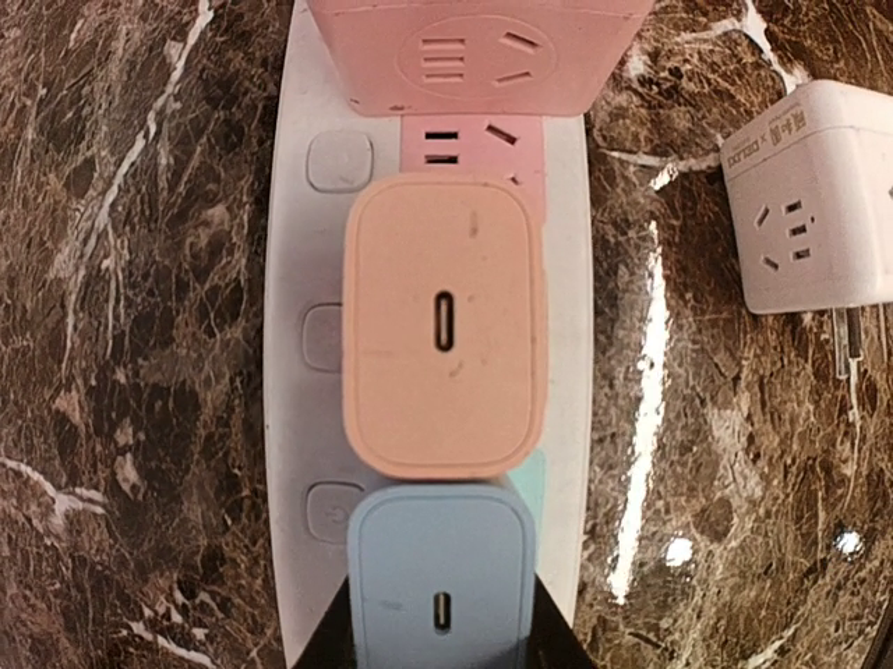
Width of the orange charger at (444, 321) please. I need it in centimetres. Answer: I'd say 2.7 centimetres.
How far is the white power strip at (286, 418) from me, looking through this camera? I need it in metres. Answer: 0.107 metres, roughly.
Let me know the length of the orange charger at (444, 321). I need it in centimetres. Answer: Roughly 4.2 centimetres.
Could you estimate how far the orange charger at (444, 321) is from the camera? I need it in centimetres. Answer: Estimated at 6.3 centimetres.
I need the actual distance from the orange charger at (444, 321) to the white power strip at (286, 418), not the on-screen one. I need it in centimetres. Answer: ~6.0 centimetres
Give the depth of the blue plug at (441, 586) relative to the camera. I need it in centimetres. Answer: Around 6.4 centimetres.
